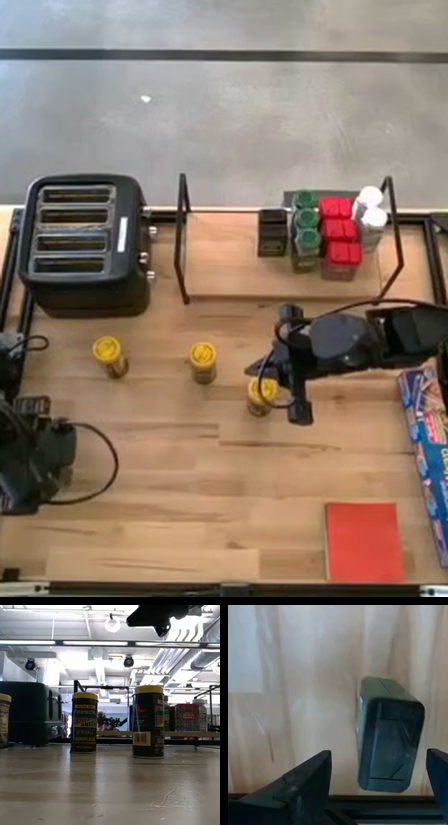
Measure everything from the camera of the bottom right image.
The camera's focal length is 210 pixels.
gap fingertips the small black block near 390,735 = 0.5 inches.
